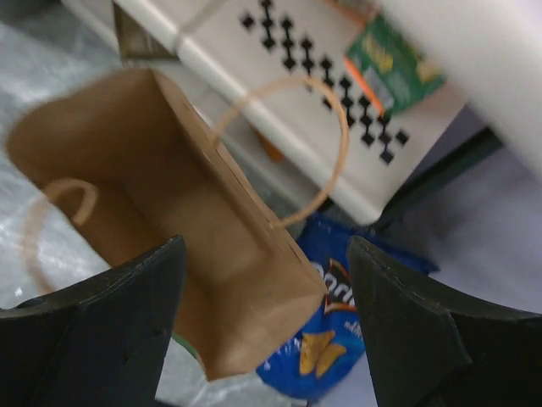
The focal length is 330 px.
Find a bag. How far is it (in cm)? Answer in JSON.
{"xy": [129, 136], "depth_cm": 32.9}
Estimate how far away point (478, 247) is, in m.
0.395
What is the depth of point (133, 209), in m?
0.444
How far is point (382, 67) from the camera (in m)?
0.265
